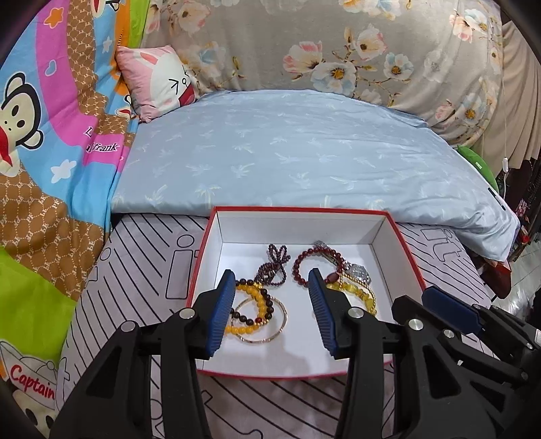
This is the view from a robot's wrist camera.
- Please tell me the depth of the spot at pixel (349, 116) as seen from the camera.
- Approximately 27.7 inches.
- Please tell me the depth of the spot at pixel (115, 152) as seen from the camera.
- Approximately 13.7 inches.
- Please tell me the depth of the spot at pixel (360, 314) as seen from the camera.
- Approximately 2.9 inches.
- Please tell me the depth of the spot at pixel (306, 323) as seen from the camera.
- Approximately 8.0 inches.
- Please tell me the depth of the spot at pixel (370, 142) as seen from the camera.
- Approximately 20.4 inches.
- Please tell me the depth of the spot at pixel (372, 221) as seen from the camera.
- Approximately 10.2 inches.
